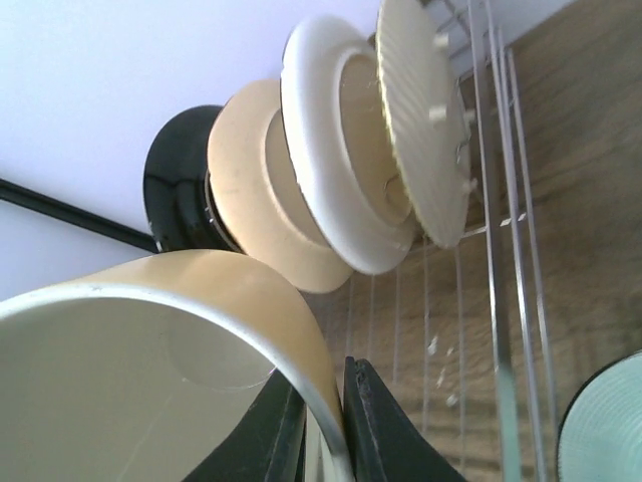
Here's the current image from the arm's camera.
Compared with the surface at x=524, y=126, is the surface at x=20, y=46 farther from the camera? Yes
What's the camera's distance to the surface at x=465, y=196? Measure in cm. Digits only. 27.6
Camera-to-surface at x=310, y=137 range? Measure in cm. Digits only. 23.1
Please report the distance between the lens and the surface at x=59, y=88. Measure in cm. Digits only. 50.2
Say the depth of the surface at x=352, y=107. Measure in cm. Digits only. 26.5
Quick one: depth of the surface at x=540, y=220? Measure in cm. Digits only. 29.2
